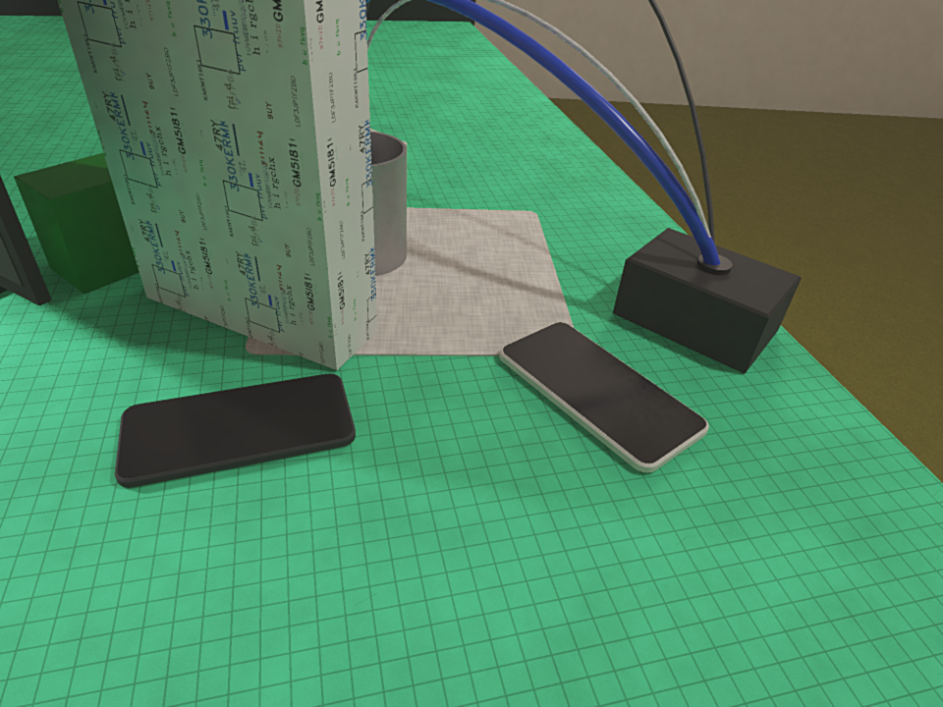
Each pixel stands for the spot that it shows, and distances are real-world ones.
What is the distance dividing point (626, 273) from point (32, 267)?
42.5 cm

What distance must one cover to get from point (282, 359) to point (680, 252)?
0.345 m

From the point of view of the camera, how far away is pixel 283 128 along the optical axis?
38.9cm

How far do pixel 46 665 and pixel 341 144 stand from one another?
12.73 inches

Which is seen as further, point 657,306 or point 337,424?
point 657,306

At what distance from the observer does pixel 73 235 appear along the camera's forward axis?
526 millimetres

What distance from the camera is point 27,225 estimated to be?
2.104ft

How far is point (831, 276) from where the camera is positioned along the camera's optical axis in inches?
93.62

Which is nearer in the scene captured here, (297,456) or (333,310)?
(297,456)

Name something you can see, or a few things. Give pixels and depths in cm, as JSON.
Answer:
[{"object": "block", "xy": [79, 222], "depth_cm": 52.6}]

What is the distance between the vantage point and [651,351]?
1.779 feet

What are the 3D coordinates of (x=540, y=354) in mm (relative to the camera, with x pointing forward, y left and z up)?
(513, -55, -1)

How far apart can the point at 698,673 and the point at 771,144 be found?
3.687 metres

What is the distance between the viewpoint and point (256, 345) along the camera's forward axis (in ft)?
1.685

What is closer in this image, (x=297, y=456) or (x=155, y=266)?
(x=297, y=456)

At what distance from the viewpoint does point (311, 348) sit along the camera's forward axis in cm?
49.3

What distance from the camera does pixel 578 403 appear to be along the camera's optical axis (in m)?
0.471

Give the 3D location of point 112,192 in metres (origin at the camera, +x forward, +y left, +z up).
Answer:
(0.537, 0.299, 0.134)
